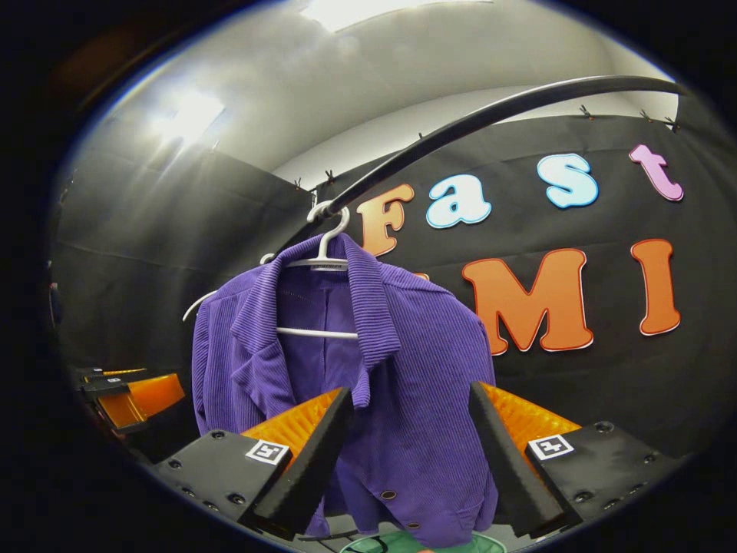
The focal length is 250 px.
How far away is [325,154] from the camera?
7.031 ft

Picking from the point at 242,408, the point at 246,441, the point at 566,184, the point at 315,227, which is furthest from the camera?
the point at 566,184

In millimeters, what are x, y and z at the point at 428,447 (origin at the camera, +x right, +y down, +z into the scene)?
(57, 213, 203)

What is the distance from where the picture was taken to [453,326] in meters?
0.262

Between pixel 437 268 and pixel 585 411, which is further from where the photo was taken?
pixel 437 268

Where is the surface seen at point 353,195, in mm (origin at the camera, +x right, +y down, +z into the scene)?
(-20, -111, 284)

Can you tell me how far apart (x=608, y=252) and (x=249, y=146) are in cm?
293.6

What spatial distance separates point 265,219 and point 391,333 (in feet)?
3.567

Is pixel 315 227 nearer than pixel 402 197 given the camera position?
Yes

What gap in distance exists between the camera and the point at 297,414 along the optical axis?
0.108 meters

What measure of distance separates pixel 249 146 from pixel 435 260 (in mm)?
2451

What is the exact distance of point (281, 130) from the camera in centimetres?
190.0

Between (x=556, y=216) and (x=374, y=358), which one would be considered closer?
(x=374, y=358)

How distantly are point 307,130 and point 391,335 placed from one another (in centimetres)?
250.8

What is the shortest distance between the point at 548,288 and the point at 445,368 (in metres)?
0.536

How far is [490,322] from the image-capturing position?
2.168ft

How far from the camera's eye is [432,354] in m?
0.250

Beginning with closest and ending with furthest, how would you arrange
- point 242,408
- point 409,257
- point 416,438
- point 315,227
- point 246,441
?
point 246,441, point 416,438, point 242,408, point 315,227, point 409,257

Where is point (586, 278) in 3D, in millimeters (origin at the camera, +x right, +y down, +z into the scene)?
(596, 2, 485)

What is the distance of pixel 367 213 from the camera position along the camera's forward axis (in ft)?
3.610

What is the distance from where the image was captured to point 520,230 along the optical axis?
648 millimetres

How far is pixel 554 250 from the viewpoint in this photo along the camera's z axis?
564 millimetres

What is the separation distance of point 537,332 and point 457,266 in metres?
0.353
